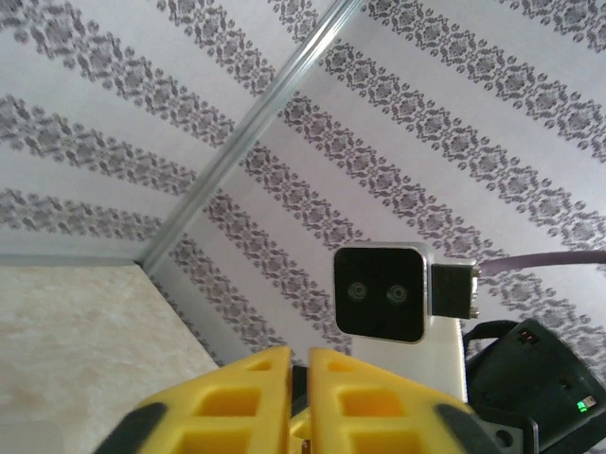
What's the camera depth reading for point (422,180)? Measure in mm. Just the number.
683
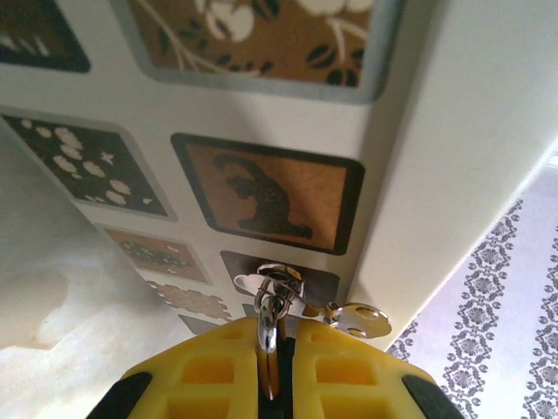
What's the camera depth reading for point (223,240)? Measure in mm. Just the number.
77
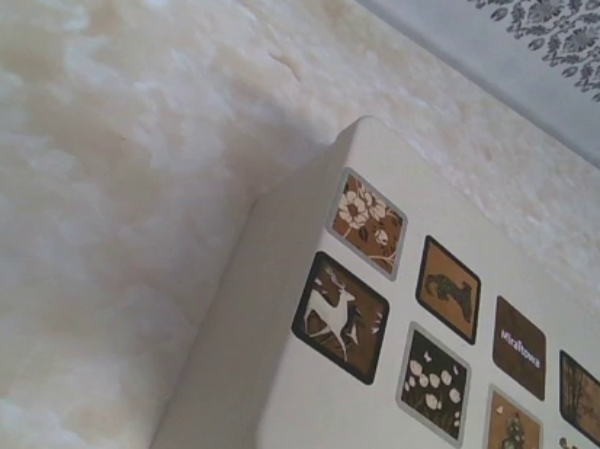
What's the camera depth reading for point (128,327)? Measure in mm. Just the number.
245
